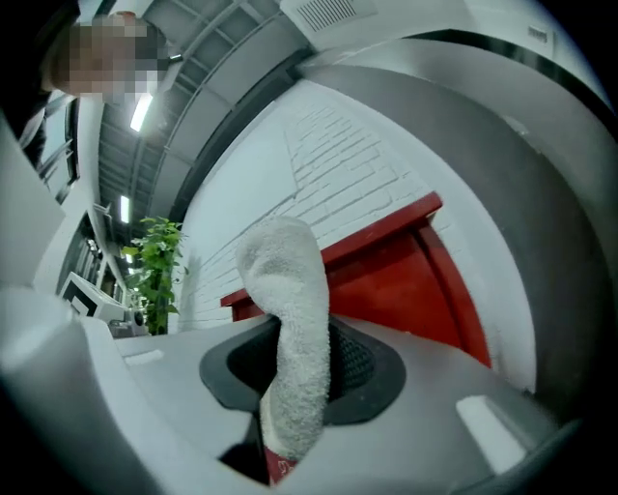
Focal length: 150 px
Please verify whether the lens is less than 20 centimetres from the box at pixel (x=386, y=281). Yes.
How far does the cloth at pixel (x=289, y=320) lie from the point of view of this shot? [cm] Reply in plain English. The cloth at pixel (x=289, y=320) has a depth from the camera of 7.6 centimetres.
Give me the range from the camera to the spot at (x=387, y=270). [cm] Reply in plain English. The spot at (x=387, y=270) has a depth from the camera of 12.4 centimetres.
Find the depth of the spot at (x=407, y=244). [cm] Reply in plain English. Along the camera's viewing axis, the spot at (x=407, y=244) is 12.0 centimetres out.
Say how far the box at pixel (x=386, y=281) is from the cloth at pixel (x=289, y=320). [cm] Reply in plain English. In the real scene, the box at pixel (x=386, y=281) and the cloth at pixel (x=289, y=320) are separated by 9.5 centimetres, point to point.
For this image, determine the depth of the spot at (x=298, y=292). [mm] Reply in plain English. From where the picture was taken, the spot at (x=298, y=292) is about 83 millimetres away.
